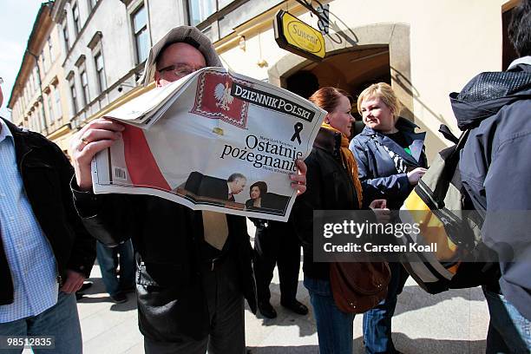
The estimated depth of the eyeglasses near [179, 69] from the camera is 1.09 meters.
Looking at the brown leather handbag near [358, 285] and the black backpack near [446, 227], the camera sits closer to the black backpack.
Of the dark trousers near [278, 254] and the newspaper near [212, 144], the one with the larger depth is the dark trousers.
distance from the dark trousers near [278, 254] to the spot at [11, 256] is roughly 1.60 meters
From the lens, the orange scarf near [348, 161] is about 1.39 meters away.
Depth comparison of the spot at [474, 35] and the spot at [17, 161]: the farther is the spot at [474, 35].
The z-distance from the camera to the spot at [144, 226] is 1.11 meters.
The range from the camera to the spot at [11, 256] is 1.19 meters.
